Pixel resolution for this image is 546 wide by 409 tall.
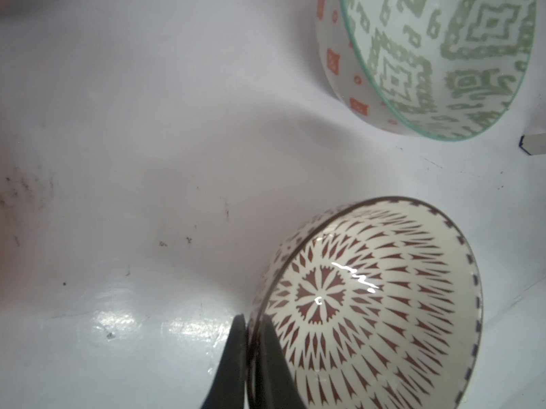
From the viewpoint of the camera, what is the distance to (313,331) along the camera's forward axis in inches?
5.56

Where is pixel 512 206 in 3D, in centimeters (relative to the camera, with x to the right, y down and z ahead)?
(21.6, 0.2, 23.0)

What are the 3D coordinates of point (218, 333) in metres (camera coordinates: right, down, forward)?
(-0.032, 0.070, 0.133)

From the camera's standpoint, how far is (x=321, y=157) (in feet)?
0.486

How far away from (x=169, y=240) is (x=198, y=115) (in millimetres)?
63

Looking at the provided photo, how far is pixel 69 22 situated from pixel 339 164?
156mm

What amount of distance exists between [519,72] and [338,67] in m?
0.099

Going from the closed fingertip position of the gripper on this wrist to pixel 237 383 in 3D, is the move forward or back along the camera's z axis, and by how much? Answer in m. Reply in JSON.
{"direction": "back", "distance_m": 0.032}

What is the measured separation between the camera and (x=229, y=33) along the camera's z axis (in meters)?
0.119

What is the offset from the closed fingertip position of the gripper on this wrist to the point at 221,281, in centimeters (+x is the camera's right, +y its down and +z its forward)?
(-2.1, -0.7, 3.6)

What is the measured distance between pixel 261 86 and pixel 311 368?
151mm

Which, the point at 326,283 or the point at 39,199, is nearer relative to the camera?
the point at 39,199

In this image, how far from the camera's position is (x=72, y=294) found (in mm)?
103

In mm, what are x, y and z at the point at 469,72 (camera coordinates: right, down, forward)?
(111, -70, 140)

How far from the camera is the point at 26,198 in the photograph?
9.2 cm

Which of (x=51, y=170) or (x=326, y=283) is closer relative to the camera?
(x=51, y=170)

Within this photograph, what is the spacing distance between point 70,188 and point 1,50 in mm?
59

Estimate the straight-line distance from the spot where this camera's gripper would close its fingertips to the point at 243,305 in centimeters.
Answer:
4.5

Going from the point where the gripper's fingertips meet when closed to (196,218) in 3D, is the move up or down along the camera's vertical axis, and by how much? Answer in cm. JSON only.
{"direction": "up", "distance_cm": 4.1}

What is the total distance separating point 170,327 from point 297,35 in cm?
17.1

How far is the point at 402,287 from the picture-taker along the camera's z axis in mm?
137

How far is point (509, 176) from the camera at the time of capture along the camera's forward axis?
0.226m

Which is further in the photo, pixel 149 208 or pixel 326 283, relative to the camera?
pixel 326 283

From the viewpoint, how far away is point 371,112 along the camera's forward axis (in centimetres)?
10.7

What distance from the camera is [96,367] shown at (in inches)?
4.31
